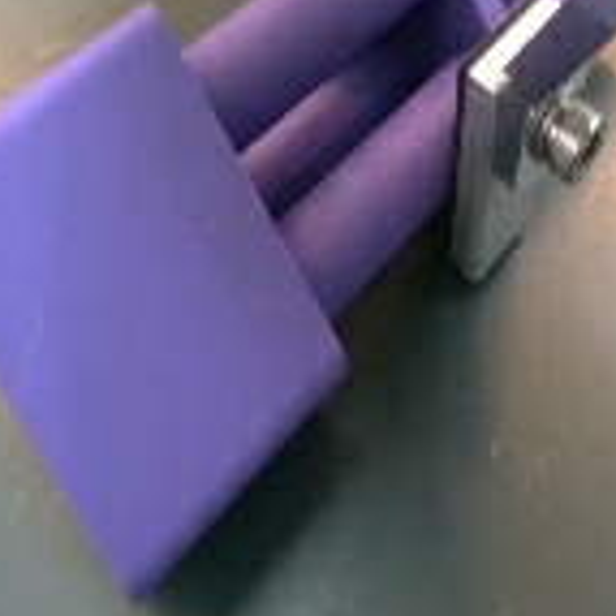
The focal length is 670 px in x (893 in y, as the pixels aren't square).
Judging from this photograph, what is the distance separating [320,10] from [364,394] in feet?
0.184

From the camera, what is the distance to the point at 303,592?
117 mm

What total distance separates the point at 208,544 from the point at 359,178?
57mm

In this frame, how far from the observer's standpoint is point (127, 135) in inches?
4.22

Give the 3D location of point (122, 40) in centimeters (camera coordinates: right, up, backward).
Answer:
(-2.9, 3.2, -10.9)

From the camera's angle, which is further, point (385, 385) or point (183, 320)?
point (385, 385)

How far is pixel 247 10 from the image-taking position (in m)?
0.126

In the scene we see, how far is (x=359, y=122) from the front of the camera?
150 mm

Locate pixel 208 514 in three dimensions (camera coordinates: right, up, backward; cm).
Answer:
(-1.5, -2.4, -10.6)

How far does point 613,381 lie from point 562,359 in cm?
1.0

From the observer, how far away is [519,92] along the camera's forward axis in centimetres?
11.6

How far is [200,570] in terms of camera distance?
0.397 ft

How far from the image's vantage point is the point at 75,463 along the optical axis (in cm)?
10.1

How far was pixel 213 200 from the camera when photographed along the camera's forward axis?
4.32 inches

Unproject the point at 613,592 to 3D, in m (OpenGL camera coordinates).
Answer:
(0.051, -0.036, -0.108)

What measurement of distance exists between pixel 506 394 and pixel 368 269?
0.032 metres

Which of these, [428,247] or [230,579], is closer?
[230,579]

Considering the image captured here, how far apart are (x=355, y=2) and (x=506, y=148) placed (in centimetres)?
3.7

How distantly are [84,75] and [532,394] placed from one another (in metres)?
0.089

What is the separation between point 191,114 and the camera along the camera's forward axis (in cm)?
11.0
